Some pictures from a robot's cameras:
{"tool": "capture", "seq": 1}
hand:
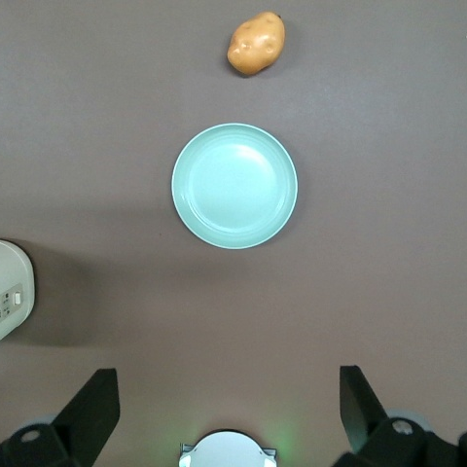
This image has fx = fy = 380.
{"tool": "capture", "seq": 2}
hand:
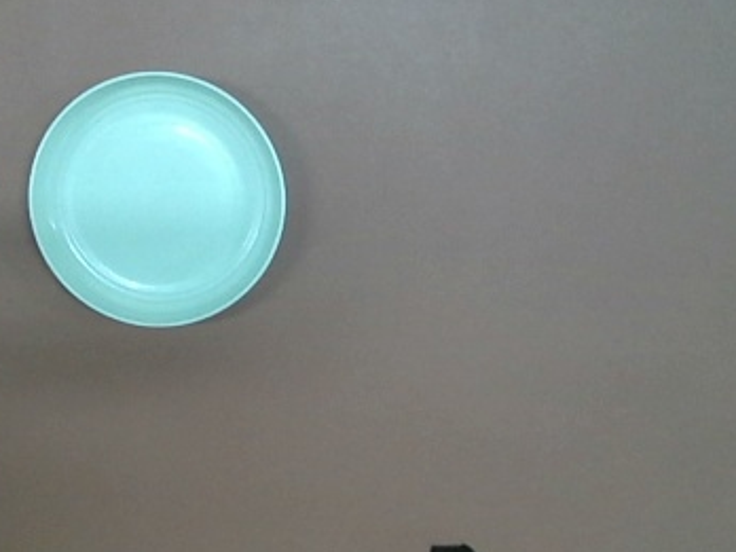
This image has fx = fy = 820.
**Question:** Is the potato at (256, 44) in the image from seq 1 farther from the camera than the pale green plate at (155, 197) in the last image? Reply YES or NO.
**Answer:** NO.

